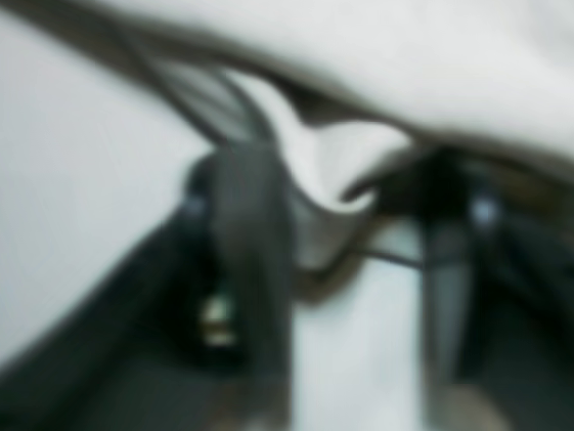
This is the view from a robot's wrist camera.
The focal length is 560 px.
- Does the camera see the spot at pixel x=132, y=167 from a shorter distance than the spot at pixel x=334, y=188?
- No
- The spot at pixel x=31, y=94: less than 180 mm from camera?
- Yes
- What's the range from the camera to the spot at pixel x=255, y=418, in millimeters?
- 112 mm
